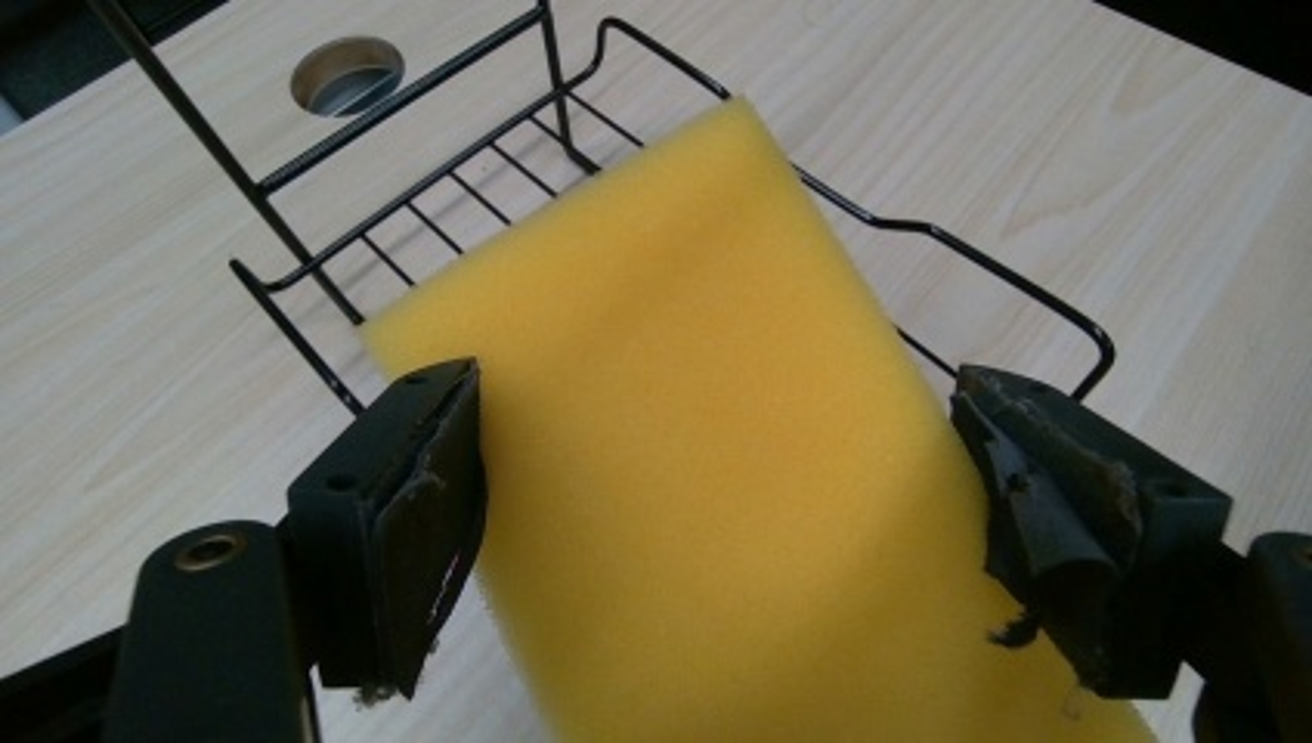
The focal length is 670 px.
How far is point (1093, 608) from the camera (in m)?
0.068
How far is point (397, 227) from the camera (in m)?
0.254
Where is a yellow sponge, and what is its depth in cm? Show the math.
Position in the image: (744, 595)
Endpoints: (527, 673), (941, 413)
Size in the image = sqrt((941 - 527)^2 + (673 - 413)^2) = 489 px
Physical size: about 6.9 cm
Depth = focal length * physical size / size in the image = 670 * 6.9 / 489 = 9.5 cm
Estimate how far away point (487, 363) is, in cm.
9.9
